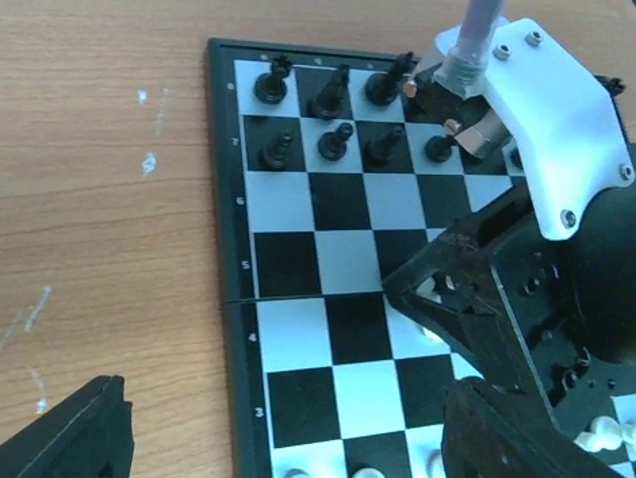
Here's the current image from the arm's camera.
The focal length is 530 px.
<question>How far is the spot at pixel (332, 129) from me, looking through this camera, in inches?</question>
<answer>The spot at pixel (332, 129) sits about 11.2 inches away.</answer>
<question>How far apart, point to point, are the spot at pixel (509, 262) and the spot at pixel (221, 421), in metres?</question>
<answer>It comes to 0.146 metres.</answer>
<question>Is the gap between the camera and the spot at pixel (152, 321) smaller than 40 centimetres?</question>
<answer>Yes</answer>
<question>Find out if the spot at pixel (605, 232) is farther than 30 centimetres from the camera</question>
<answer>No</answer>
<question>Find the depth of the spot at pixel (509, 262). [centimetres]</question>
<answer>The spot at pixel (509, 262) sits about 16.0 centimetres away.</answer>
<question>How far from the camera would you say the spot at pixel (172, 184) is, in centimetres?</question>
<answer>Approximately 26.1 centimetres.</answer>
